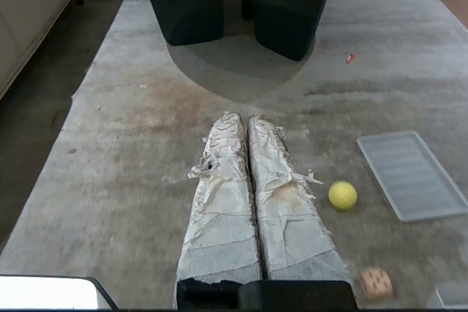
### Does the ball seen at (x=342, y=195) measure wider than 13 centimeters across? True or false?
false

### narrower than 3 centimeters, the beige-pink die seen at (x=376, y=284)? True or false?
false

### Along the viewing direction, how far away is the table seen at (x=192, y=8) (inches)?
47.7

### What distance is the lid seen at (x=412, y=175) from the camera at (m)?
0.862

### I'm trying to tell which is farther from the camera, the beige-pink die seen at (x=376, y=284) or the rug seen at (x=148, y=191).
rug

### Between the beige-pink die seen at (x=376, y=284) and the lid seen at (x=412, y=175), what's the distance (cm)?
35.8

